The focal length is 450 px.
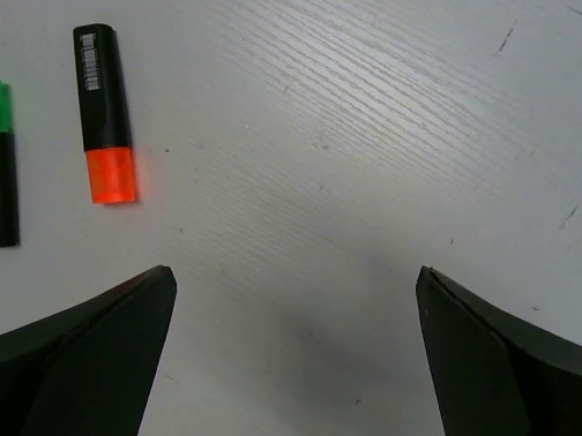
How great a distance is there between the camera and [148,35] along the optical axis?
0.277 metres

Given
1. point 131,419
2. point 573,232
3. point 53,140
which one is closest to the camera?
point 131,419

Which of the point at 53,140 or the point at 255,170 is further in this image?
the point at 53,140

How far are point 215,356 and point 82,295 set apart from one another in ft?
0.319

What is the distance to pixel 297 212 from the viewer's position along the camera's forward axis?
0.272m

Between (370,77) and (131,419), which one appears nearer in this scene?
(131,419)

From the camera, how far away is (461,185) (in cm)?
25.4

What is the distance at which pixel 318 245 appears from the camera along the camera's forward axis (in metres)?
0.272

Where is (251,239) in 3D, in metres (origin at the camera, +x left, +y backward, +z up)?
(0.024, -0.279, -0.013)

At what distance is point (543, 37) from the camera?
0.239m

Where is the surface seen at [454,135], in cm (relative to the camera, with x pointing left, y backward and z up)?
(-9.3, -25.2, 4.7)

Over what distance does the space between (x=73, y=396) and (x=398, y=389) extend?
224 mm

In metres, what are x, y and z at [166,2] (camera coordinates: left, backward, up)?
(0.073, -0.273, 0.128)

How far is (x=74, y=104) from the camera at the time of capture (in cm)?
29.0

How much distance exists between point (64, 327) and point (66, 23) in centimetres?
25.5

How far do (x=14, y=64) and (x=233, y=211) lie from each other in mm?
169

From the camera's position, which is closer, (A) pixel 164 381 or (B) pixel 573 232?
(B) pixel 573 232

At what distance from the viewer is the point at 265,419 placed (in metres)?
0.289

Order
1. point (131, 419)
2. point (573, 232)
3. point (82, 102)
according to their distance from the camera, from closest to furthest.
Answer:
point (131, 419) → point (573, 232) → point (82, 102)

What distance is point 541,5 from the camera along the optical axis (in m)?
0.238

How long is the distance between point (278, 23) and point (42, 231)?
0.201 meters

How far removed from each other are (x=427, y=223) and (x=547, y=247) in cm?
6.9

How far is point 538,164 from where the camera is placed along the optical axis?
0.246 metres
